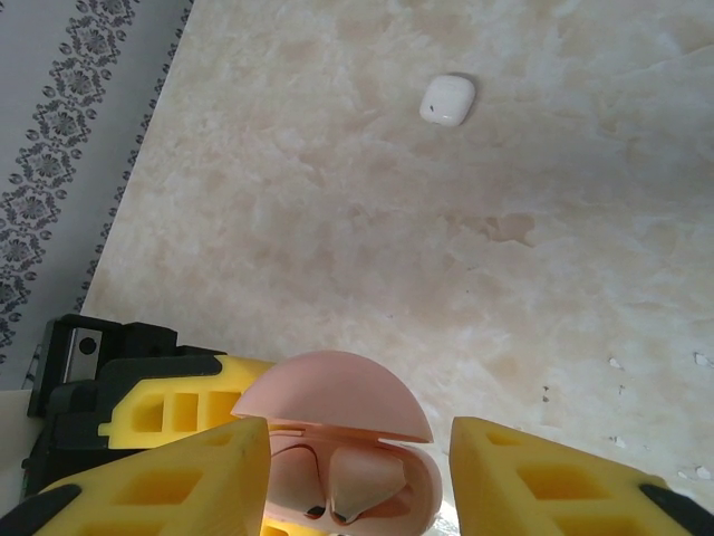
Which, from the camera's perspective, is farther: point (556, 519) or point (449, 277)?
point (449, 277)

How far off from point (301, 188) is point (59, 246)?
0.394 meters

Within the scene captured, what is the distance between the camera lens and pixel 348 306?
16.49 inches

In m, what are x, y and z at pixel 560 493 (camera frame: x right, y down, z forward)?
(0.034, 0.036, 0.072)

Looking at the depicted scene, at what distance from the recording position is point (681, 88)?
330 mm

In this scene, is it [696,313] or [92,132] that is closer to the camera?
[696,313]

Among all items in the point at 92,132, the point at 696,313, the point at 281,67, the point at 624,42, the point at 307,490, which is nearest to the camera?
the point at 307,490

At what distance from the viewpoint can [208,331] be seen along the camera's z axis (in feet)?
1.608

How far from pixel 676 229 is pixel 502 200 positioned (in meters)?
0.126

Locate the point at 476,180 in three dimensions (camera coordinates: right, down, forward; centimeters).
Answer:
(10.6, -8.2, 38.7)

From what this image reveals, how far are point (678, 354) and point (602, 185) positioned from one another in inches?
5.29

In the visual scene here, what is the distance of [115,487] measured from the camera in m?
0.064

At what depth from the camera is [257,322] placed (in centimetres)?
46.3

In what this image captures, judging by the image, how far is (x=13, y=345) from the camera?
59.7 centimetres

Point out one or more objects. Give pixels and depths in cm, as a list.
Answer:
- open case [335,396]: 10.0 cm

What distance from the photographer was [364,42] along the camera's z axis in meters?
0.472

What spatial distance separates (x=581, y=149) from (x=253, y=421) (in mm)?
359

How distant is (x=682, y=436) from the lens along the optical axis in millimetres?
290
